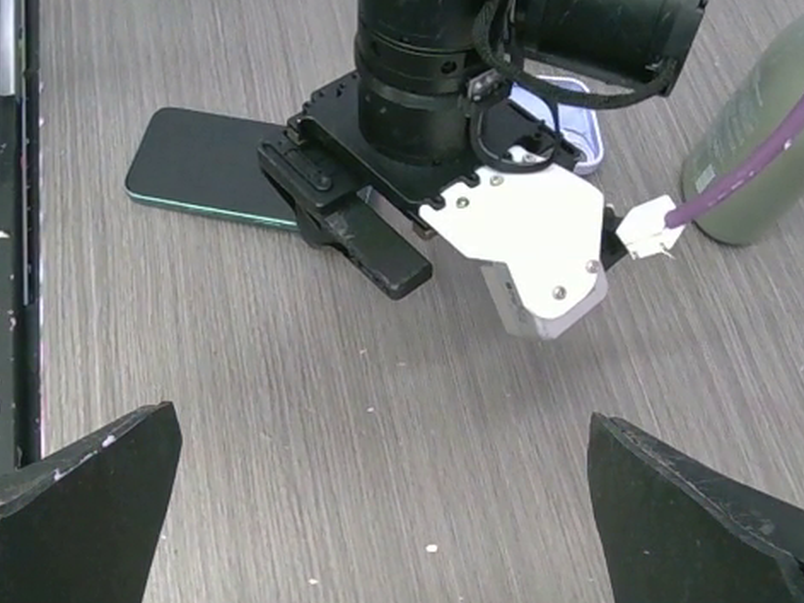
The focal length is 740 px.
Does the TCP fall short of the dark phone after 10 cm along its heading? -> yes
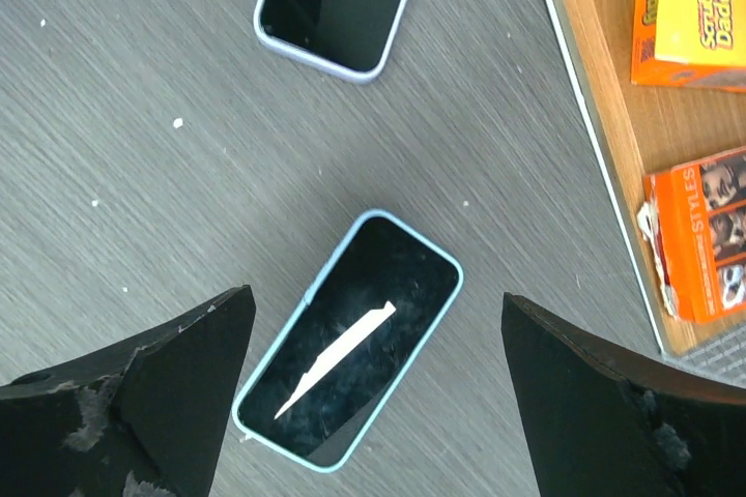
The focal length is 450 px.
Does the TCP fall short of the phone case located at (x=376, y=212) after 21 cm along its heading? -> no
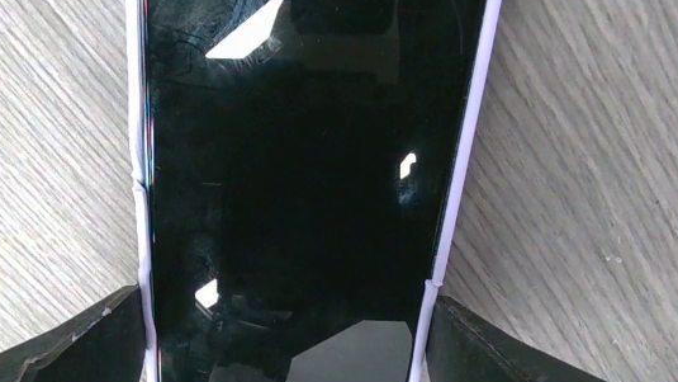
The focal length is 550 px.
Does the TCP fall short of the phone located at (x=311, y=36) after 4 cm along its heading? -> no
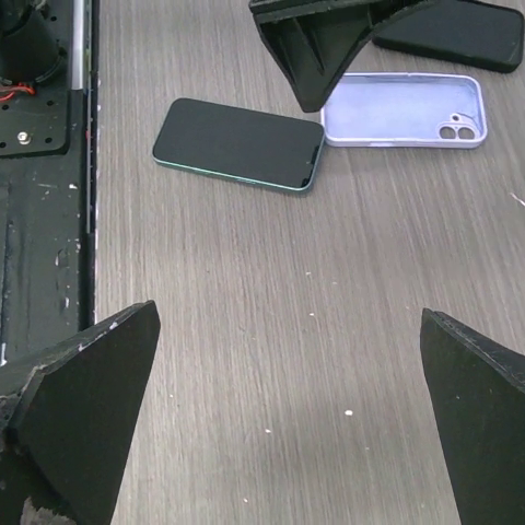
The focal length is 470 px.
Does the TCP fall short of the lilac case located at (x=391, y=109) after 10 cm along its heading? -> yes
